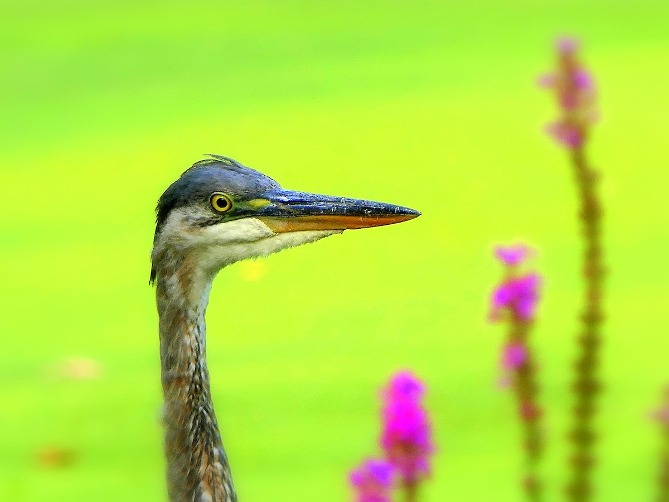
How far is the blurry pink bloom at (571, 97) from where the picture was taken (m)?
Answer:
approximately 1.192 meters
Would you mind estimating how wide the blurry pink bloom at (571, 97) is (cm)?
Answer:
approximately 4.4 centimeters
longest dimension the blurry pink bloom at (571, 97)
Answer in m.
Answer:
approximately 0.085 meters
